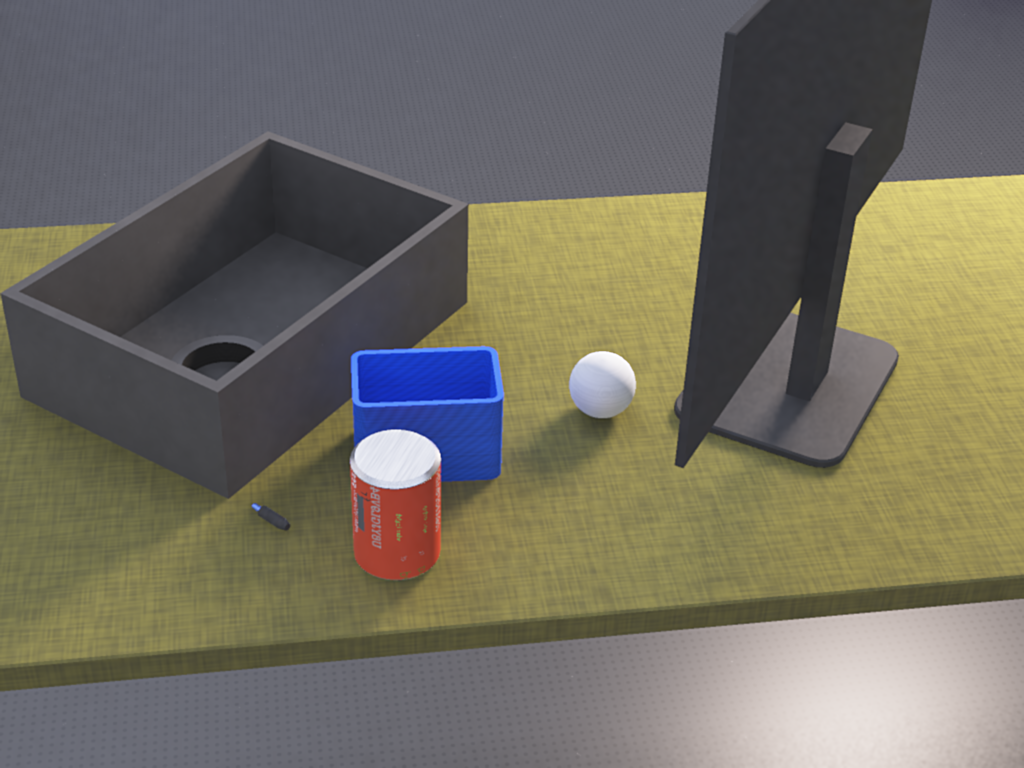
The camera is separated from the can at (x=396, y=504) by 1.31 meters.
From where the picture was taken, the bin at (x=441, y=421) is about 1.43 meters away.
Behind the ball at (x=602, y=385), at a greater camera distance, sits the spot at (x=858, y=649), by 0.66 meters.
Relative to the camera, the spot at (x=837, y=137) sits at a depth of 1.43 meters.
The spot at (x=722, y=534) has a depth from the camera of 1.43 meters.
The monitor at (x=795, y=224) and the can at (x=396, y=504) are 0.42 meters apart.
